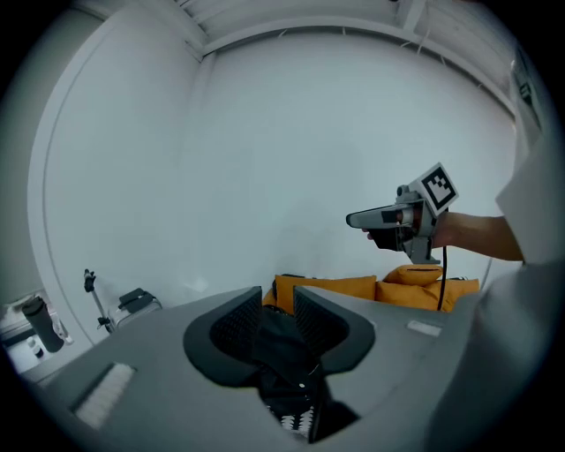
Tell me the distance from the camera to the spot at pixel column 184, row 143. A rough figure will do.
0.93 m
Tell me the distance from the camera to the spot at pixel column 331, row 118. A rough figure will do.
0.69 m
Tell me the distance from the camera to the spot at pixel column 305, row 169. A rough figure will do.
0.77 m
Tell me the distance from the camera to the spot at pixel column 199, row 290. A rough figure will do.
1.03 m
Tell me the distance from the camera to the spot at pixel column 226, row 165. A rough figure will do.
0.88 m
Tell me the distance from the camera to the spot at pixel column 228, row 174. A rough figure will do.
0.89 m
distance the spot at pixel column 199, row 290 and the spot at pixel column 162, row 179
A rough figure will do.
1.01 m
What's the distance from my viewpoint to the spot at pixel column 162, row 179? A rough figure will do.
0.82 m
